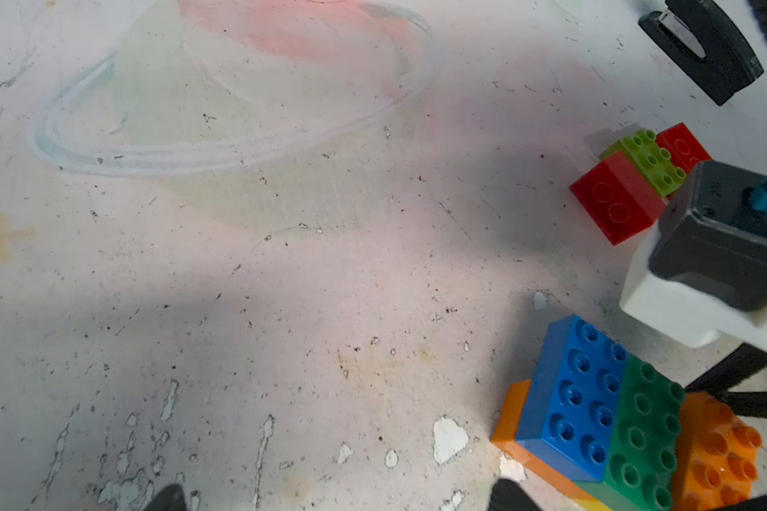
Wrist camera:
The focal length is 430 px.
Query: Which is the farther of the blue brick located at [564, 433] and the orange brick located at [718, 443] from the gripper's fingertips?
Result: The orange brick.
Query: Using the wrist camera's axes, express the position of the green brick located at [632, 489] relative to the orange brick located at [718, 443] as left/right, up/down and forward/back distances. In m, please.
Result: 0.043 m left / 0.016 m down / 0.006 m back.
